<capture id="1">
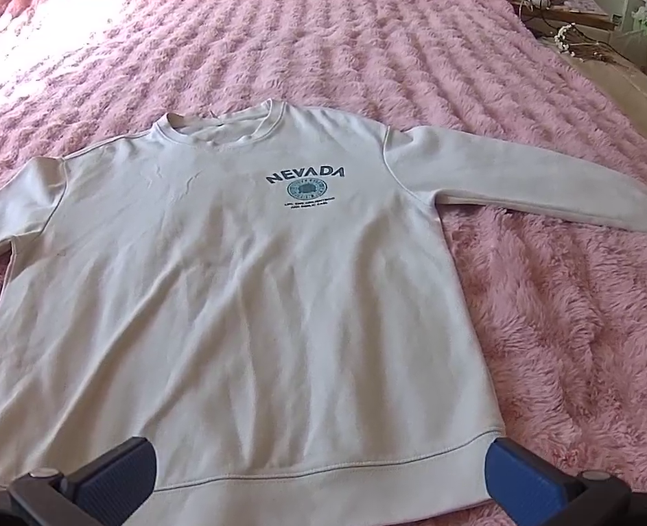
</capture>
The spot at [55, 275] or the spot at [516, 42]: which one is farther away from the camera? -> Farther: the spot at [516, 42]
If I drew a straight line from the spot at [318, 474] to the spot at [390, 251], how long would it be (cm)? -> roughly 24.0 cm
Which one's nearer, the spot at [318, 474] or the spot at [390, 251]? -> Closer: the spot at [318, 474]
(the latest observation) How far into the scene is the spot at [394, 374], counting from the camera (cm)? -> Roughly 39.2 cm from the viewpoint.
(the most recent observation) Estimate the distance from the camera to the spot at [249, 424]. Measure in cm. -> I'd say 36.2 cm.
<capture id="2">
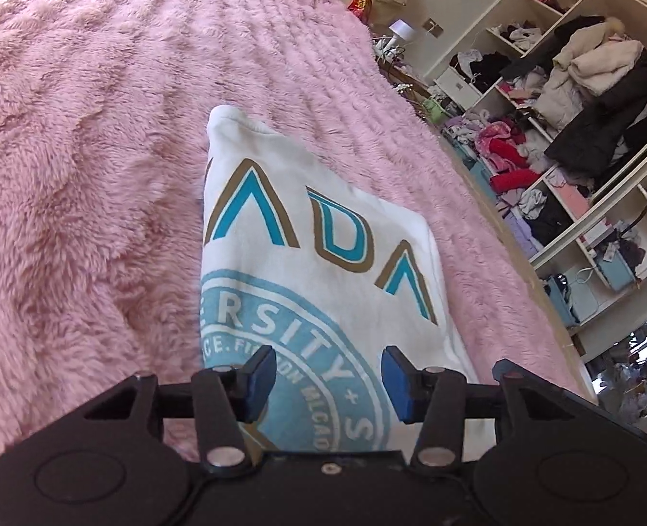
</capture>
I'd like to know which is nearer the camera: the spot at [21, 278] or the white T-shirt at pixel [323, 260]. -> The closer one is the spot at [21, 278].
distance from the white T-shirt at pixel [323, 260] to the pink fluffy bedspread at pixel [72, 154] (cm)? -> 20.1 cm
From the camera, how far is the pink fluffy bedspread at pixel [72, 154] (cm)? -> The pink fluffy bedspread at pixel [72, 154] sits about 20.0 cm away.
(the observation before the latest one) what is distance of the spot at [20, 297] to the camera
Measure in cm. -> 46.6 cm or so.
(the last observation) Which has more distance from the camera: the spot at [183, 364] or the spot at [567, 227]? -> The spot at [567, 227] is further.
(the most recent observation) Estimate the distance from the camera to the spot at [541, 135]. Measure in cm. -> 183.8 cm from the camera.
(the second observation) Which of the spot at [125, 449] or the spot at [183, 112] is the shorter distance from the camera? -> The spot at [125, 449] is the nearer one.
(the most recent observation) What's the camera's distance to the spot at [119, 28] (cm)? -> Maybe 33.1 cm.
